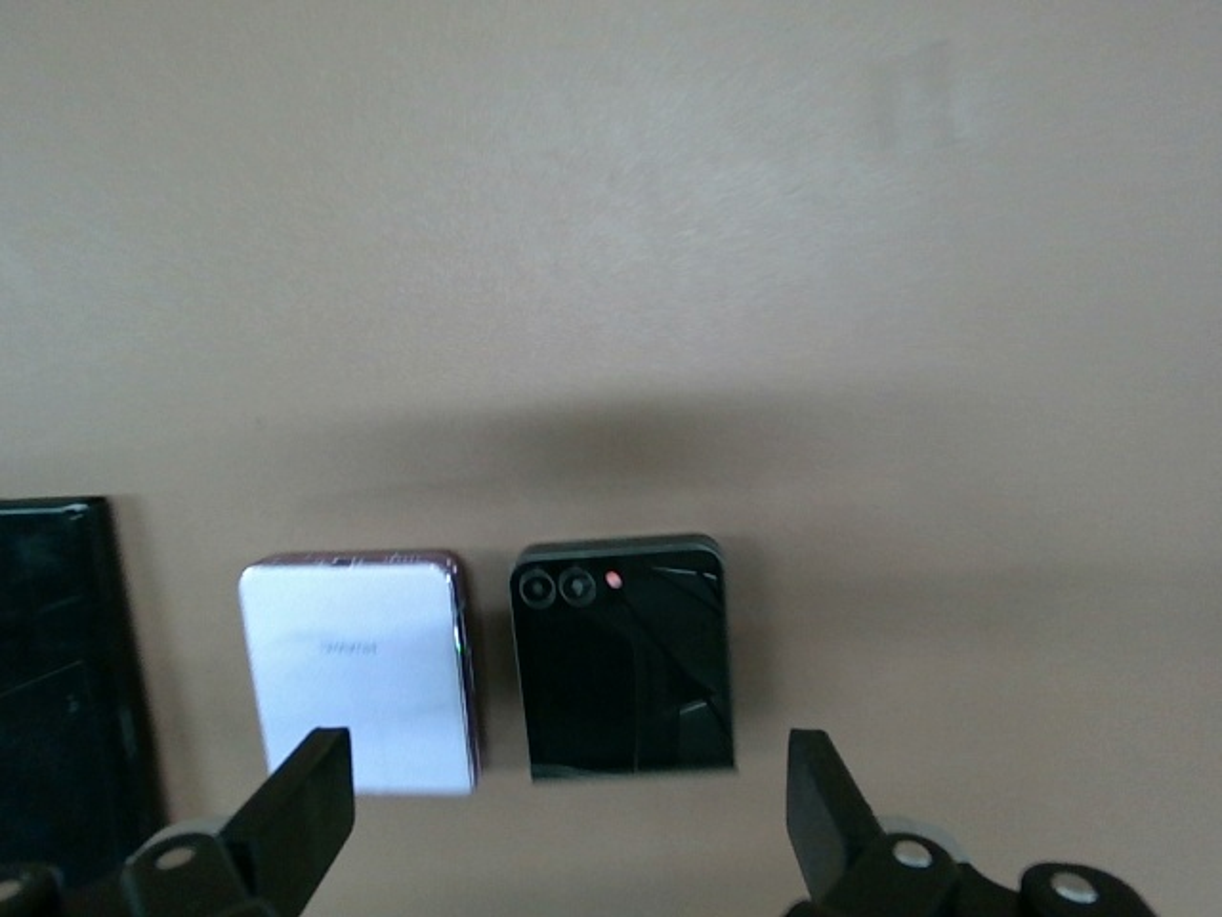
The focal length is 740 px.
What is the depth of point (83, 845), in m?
0.279
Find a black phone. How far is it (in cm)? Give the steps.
Pixel: (625, 656)
Opposite edges: (615, 539), (630, 775)
Span in the image = √((630 - 615)² + (775 - 539)²) = 236 px
Real span ≈ 8.3 cm
Depth = focal length × real span / span in the image = 740 × 8.3 / 236 = 26.0 cm
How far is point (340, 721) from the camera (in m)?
0.255
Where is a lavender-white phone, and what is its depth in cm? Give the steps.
Pixel: (358, 669)
Opposite edges: (349, 552), (368, 794)
Span in the image = √((368 - 349)² + (794 - 552)²) = 243 px
Real span ≈ 8.8 cm
Depth = focal length × real span / span in the image = 740 × 8.8 / 243 = 26.8 cm
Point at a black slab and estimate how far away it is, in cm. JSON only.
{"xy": [67, 669], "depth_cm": 26.2}
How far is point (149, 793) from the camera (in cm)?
27.8
